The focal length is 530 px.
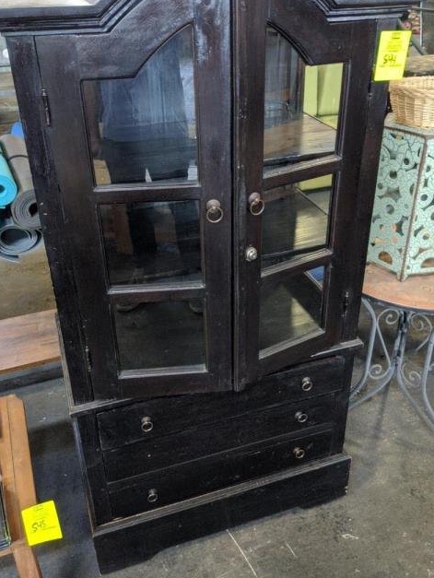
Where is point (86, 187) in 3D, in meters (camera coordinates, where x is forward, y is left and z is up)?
(1.10, 0.27, 0.21)

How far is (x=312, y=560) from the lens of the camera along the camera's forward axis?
1647 mm

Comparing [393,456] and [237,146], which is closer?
[237,146]

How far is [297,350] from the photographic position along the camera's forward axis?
1.45m

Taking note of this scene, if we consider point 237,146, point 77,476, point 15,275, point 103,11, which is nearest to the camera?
point 103,11

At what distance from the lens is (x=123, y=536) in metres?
1.57

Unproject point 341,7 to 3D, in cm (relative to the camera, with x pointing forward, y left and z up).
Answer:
(106, -25, 57)

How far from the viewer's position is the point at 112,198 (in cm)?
111

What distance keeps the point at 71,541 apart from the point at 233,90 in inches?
57.5

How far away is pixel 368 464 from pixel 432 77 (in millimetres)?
1381

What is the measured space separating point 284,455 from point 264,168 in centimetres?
95

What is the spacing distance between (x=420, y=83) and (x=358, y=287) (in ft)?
2.73

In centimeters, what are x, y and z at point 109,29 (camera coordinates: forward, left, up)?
(96, 20, 48)

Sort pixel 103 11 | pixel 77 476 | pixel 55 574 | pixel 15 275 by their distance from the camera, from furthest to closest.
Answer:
pixel 15 275, pixel 77 476, pixel 55 574, pixel 103 11

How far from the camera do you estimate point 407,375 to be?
7.68ft

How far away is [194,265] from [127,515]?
2.65 ft

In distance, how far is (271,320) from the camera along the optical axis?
1.45 metres

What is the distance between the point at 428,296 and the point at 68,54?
1.29 metres

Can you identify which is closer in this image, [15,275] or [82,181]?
[82,181]

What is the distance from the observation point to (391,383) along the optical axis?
2.32 metres

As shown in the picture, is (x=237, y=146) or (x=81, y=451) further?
(x=81, y=451)

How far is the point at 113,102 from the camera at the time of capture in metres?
1.07

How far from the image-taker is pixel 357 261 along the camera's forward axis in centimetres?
142
